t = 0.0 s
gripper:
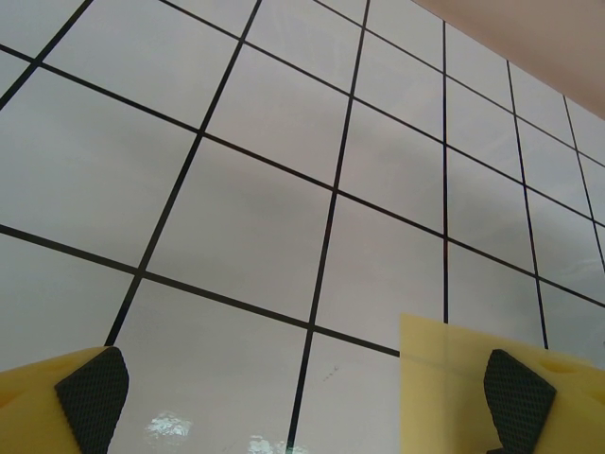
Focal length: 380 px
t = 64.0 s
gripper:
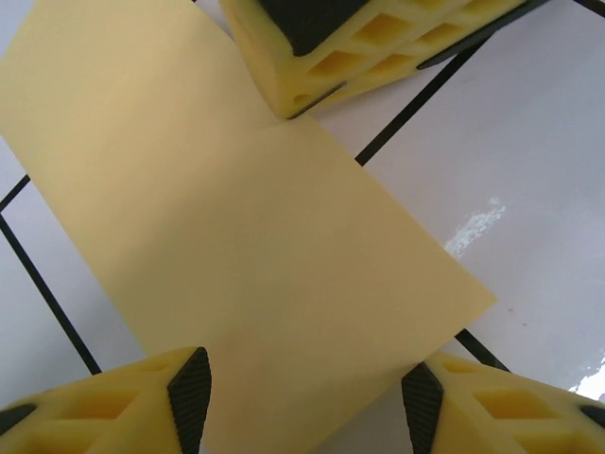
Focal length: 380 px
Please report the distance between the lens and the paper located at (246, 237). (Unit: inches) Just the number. 4.9
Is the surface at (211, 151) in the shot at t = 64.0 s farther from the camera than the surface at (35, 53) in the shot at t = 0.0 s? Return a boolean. false
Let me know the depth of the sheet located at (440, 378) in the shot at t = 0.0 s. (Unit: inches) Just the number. 9.4
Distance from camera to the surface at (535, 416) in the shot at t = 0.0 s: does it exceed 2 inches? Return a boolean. true
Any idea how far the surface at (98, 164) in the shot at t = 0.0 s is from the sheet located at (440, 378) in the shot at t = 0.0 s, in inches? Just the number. 9.6
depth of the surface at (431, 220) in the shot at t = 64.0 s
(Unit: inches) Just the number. 4.5
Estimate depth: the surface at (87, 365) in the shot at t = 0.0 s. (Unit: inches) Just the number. 3.1
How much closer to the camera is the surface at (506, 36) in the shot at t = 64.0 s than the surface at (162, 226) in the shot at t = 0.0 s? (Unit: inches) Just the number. 3.5
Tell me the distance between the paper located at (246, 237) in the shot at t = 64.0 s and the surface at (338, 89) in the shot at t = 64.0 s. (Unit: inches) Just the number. 2.2
